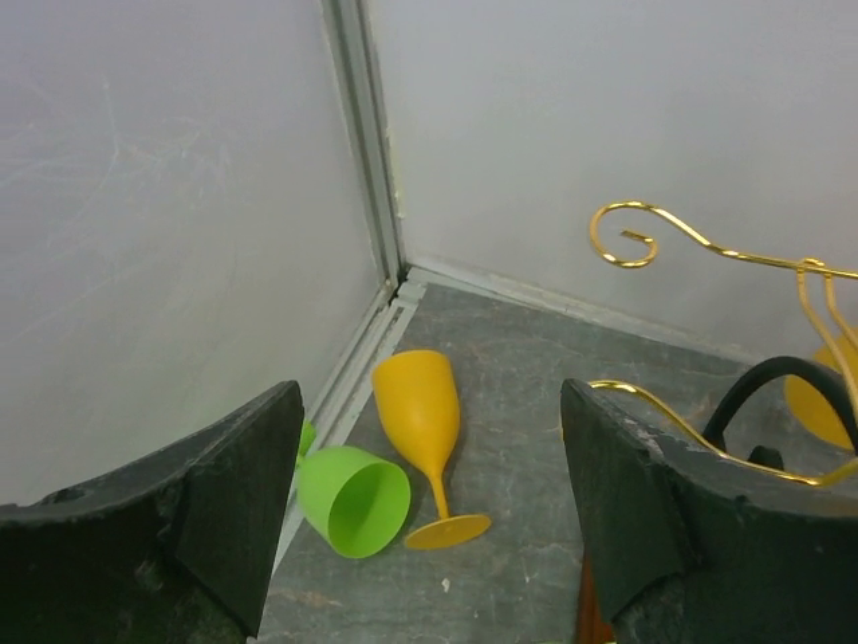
the black loop handle at 823,379 left or right of hand: Right
axial distance tip to the black loop handle at 823,379: 66 mm
